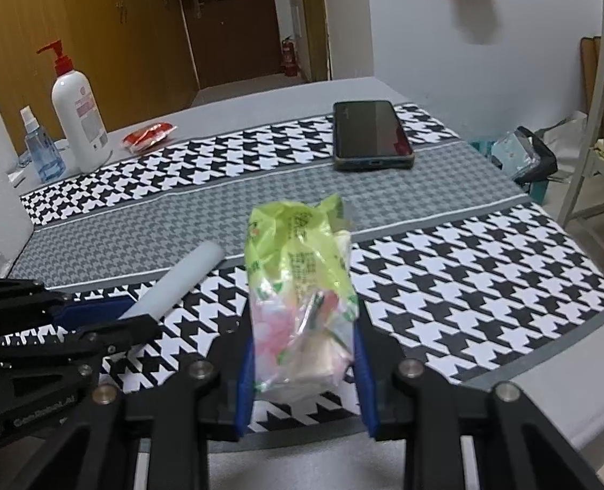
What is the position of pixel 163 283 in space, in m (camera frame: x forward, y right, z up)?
(0.205, -0.092, -0.027)

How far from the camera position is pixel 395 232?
230mm

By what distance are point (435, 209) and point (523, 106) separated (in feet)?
5.556

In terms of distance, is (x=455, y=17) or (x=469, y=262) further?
(x=455, y=17)

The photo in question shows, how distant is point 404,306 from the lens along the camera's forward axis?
0.184 meters

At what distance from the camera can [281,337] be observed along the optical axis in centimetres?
9.6

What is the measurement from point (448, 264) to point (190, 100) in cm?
345.3

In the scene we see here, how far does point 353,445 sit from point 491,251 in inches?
6.14

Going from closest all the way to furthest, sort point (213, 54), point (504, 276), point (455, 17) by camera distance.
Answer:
point (504, 276), point (455, 17), point (213, 54)

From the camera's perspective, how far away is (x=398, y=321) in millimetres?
177

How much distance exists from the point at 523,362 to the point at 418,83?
1.394 m

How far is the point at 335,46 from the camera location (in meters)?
1.669

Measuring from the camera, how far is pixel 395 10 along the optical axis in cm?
101.8

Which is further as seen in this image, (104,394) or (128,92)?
(128,92)

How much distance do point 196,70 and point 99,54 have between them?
2372mm

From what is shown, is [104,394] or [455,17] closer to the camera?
[104,394]

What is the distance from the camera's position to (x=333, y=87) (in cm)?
49.4

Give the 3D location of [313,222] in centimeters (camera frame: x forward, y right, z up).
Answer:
(12.4, 0.4, 0.8)

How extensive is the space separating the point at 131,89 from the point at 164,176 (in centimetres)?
180.6

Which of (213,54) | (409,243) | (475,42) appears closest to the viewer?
(409,243)

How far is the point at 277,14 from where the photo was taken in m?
3.017

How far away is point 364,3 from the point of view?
104.9 centimetres

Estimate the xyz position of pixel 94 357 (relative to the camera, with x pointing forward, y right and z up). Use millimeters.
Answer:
(132, -102, -58)
